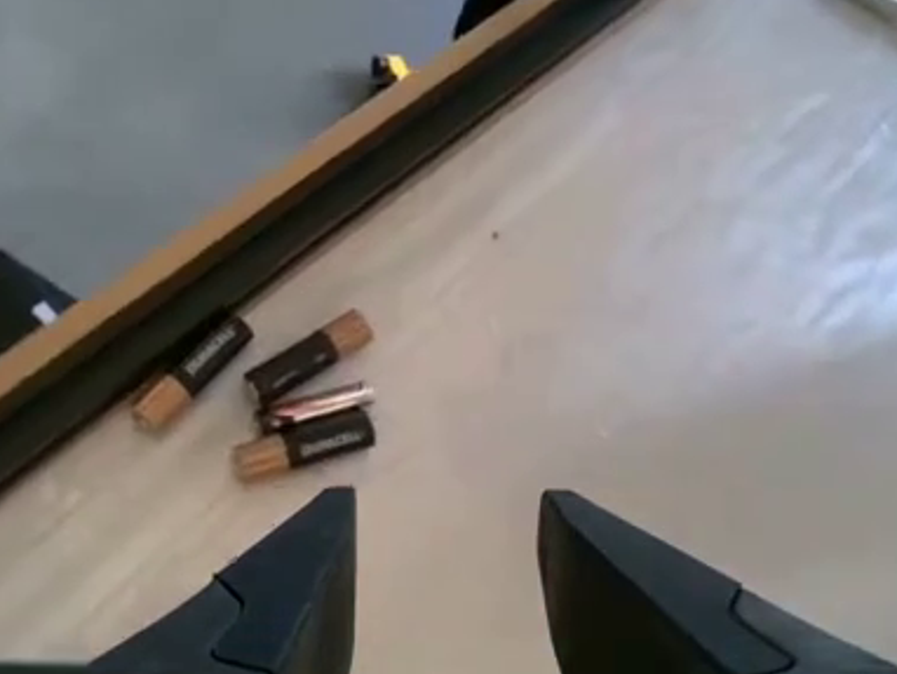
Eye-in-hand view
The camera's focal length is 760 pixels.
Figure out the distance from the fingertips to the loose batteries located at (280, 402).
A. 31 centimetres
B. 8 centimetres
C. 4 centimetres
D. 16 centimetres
D
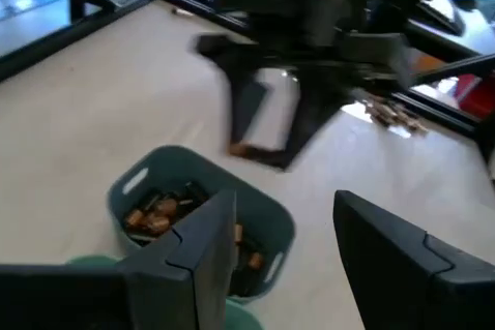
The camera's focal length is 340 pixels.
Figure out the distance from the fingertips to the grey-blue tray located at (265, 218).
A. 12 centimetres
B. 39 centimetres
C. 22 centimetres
C
